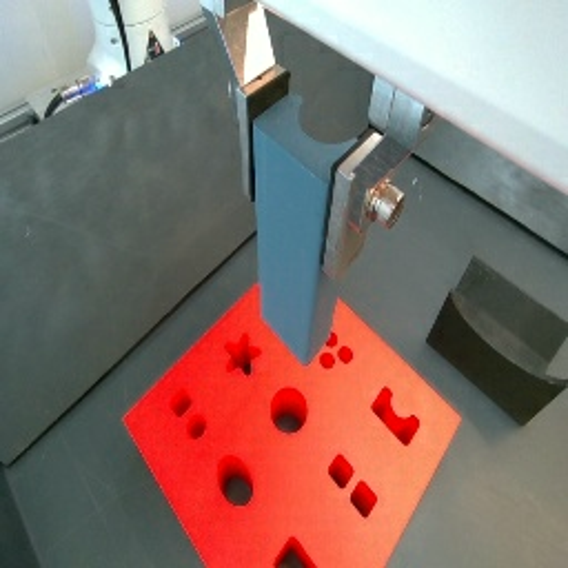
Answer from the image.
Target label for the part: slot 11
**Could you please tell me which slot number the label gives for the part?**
The label gives slot 11 for the part.

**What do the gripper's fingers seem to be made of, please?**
The gripper's fingers seem to be made of metal.

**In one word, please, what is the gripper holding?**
Block

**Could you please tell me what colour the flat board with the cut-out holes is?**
The board with the cut-out holes is bright red.

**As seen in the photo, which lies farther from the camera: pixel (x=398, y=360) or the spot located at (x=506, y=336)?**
The spot located at (x=506, y=336).

